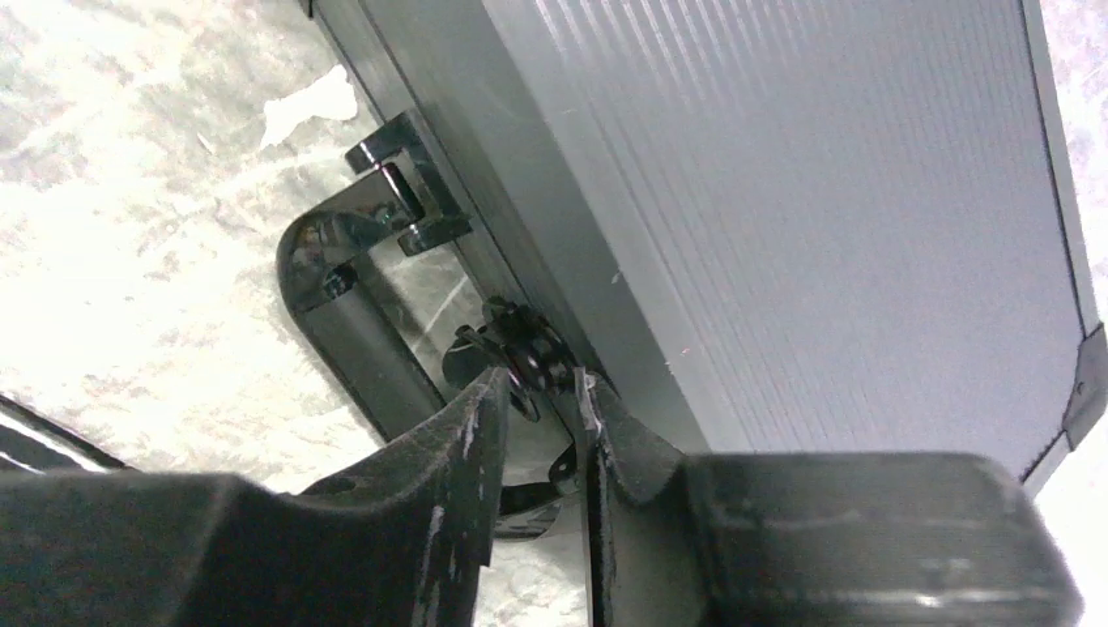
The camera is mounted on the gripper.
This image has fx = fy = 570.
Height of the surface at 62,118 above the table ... 0.0 cm
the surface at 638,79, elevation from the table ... 9.7 cm
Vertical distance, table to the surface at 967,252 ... 9.7 cm
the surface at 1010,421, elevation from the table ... 9.8 cm
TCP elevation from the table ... 7.7 cm
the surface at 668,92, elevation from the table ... 9.7 cm
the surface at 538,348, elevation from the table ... 6.5 cm
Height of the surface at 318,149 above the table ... 0.0 cm
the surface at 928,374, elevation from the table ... 9.8 cm
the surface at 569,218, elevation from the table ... 9.6 cm
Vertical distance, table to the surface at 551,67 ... 9.8 cm
